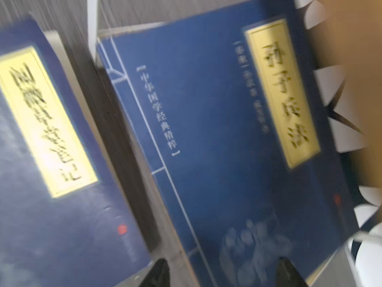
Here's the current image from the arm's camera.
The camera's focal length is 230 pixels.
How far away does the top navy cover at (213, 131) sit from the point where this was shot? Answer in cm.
That's 13.7 centimeters.

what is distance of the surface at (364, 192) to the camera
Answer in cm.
Around 30.8 centimeters.

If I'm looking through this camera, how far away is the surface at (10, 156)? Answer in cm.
The depth is 17.2 centimeters.

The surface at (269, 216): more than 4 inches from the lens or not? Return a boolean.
true

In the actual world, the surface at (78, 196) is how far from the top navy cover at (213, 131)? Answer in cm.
Roughly 11.3 centimeters.

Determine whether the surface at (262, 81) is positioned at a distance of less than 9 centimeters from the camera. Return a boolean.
false

